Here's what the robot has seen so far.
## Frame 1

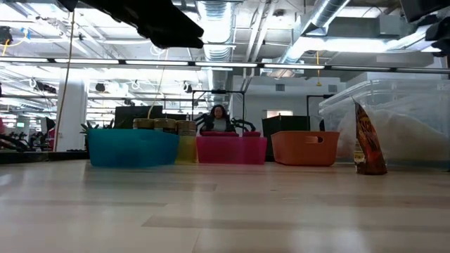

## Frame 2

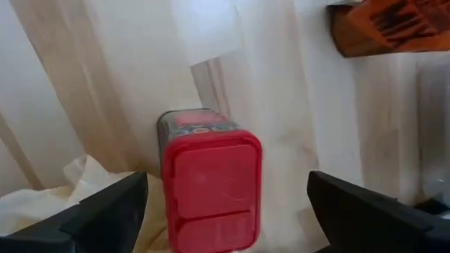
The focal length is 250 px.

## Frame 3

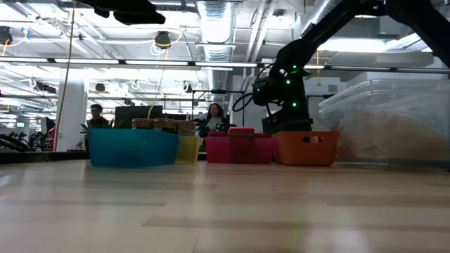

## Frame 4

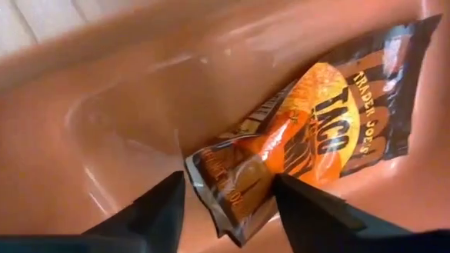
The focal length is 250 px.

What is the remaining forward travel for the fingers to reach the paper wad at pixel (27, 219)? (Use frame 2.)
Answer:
0.6 inches
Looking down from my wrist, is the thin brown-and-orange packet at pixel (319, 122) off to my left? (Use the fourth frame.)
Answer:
no
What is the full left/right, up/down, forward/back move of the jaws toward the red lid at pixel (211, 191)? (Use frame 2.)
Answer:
0.3 inches to the left, 0.0 inches down, 0.2 inches back
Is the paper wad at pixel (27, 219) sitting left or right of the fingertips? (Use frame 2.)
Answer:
left
